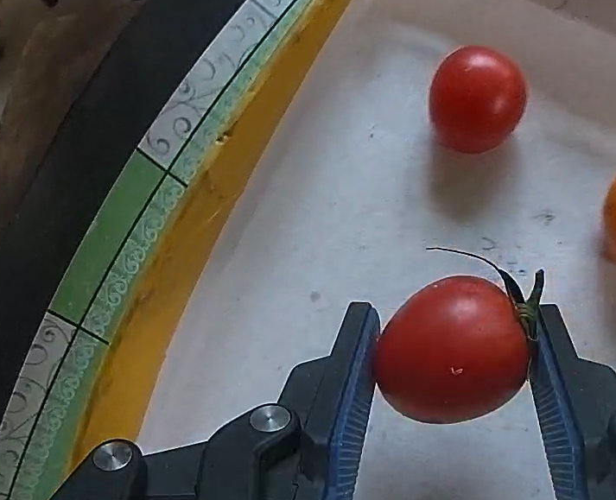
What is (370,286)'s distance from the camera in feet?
0.535

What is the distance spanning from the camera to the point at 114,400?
140 millimetres

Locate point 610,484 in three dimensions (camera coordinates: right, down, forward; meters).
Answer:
(0.042, 0.036, 0.064)

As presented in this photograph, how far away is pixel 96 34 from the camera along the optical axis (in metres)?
0.623

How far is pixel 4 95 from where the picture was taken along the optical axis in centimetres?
131.7

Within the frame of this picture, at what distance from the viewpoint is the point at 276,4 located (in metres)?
0.182

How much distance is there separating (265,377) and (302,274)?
3.5cm

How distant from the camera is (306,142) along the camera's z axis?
0.581ft

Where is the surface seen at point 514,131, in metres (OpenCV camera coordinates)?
(0.067, -0.039, 0.163)

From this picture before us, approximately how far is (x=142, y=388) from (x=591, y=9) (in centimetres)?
19.6

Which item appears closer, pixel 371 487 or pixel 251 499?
pixel 251 499

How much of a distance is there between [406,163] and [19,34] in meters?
1.648

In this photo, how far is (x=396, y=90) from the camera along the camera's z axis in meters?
0.175

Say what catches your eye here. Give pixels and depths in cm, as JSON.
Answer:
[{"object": "loose tomato", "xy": [475, 97], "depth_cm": 14.2}]

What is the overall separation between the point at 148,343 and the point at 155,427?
0.130 feet

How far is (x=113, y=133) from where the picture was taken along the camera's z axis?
0.208 m

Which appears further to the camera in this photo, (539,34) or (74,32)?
(74,32)

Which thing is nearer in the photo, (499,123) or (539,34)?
(499,123)
